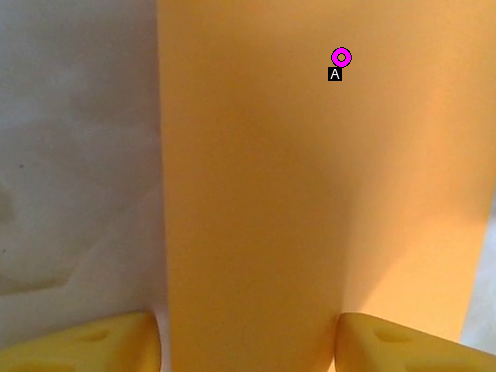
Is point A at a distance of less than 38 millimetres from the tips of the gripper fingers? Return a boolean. False
